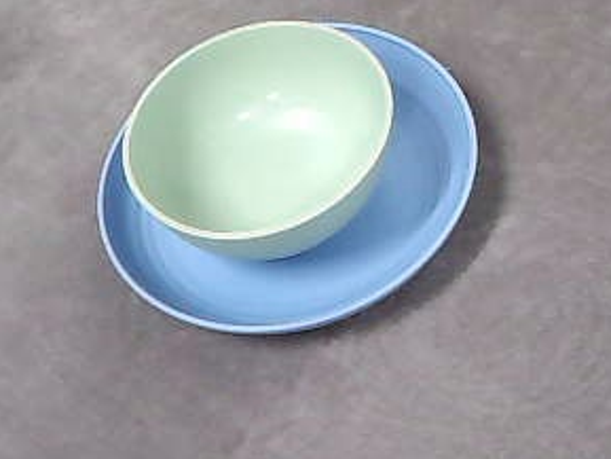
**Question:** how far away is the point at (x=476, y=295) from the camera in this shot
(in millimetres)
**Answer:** ~454 mm

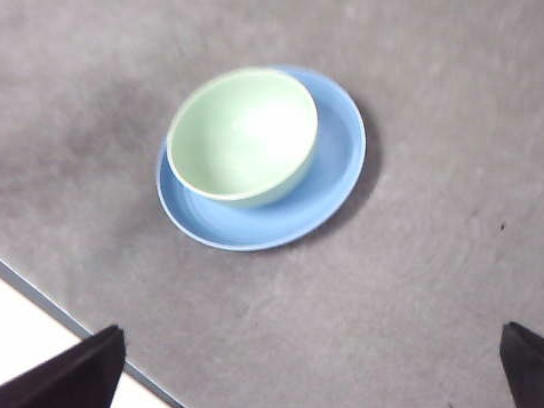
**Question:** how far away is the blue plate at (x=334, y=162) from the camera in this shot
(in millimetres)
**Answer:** ~466 mm

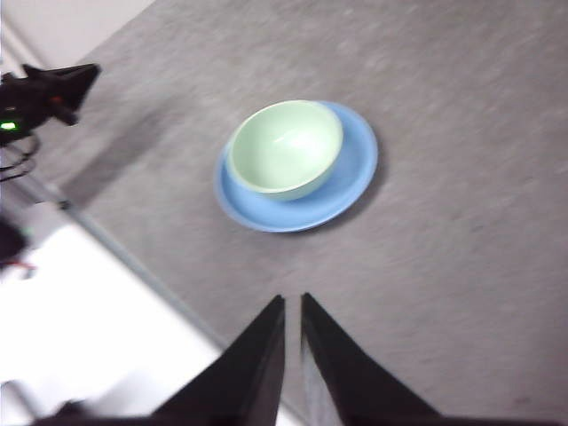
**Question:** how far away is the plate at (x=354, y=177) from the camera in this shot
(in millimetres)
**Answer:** ~473 mm

